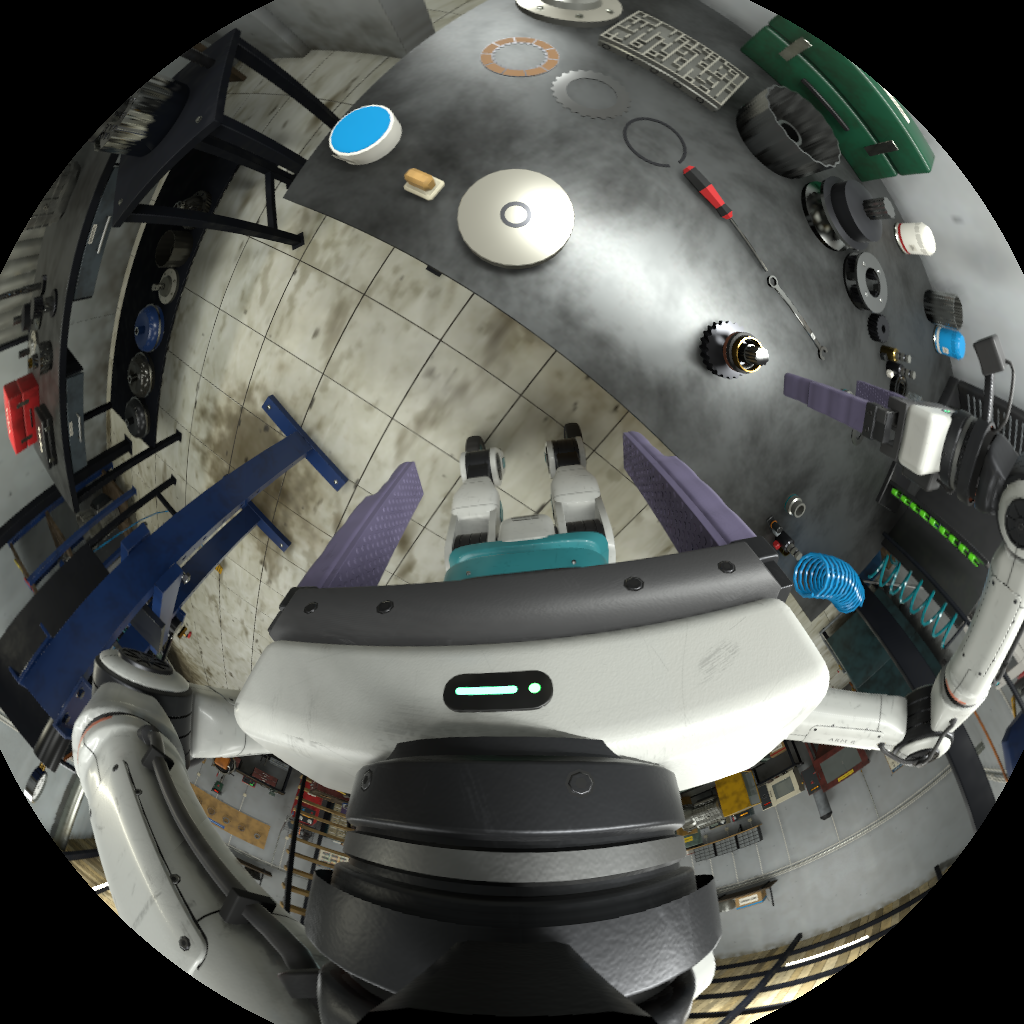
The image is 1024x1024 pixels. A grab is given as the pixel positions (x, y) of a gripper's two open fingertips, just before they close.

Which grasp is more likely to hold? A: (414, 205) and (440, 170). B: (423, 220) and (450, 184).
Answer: A

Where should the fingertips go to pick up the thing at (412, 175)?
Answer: [[399, 180], [447, 193]]

